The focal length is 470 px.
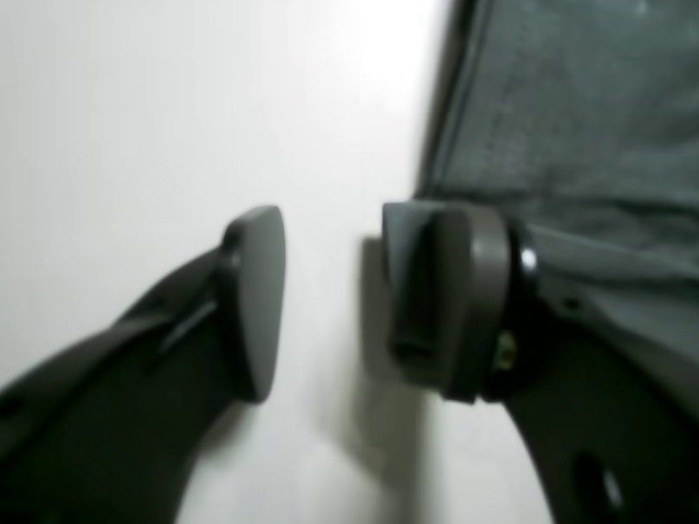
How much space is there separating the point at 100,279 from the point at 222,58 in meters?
0.067

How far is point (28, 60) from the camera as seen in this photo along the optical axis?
0.410 feet

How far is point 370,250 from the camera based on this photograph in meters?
0.136

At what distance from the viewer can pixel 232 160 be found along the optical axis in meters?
0.129

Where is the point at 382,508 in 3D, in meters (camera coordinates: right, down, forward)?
(0.010, 0.073, 0.138)

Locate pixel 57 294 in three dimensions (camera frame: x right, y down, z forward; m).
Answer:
(-0.076, 0.009, 0.126)

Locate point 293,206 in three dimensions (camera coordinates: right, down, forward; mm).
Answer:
(-15, -15, 132)

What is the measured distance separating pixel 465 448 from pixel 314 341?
5.5 cm

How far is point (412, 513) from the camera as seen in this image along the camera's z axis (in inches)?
5.44

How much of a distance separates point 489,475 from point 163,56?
150 mm

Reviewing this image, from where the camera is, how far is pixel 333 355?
13.5 centimetres

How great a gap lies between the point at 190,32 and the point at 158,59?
0.037 feet

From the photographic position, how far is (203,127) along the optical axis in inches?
5.05

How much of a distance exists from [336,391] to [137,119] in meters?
0.092

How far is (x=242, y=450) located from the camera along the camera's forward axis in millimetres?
134

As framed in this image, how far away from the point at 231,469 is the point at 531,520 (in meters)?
0.092

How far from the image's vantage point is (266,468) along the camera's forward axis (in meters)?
0.135

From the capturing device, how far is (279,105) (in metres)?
0.130
